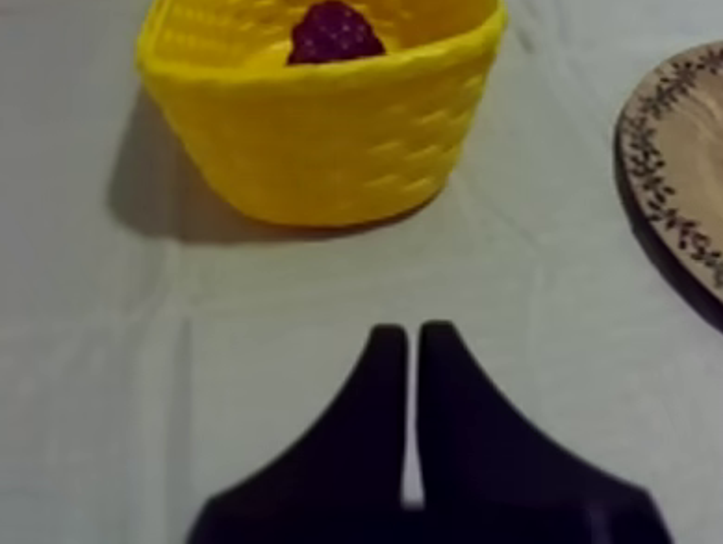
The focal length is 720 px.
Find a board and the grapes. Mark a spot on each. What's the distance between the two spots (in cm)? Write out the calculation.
Board: at (696, 125), depth ≈ 45.5 cm
Grapes: at (334, 30), depth ≈ 45.9 cm
Offset across the image ≈ 25.1 cm
Depth offset = 45.9 − 45.5 = 0.4 cm
Total distance = √(offset across the image² + depth offset²) = √(25.1² + 0.4²) = 25.1 cm
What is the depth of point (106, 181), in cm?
44.3
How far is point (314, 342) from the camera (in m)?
0.349
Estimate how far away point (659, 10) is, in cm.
58.3
